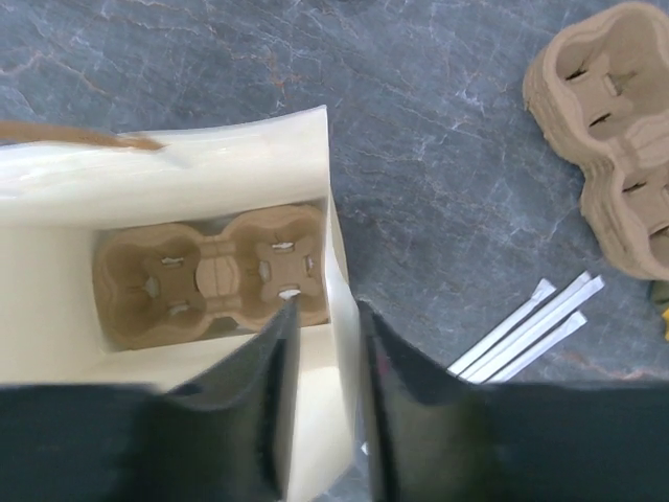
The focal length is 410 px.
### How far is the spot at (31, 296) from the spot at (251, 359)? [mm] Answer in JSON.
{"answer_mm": 259}

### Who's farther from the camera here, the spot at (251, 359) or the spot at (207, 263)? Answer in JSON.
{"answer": "spot at (207, 263)"}

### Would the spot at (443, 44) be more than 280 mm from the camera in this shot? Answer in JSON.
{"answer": true}

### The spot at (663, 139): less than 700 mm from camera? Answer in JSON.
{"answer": true}

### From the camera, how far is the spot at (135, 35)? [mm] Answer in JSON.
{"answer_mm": 395}

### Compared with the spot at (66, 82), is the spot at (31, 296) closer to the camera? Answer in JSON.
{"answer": true}

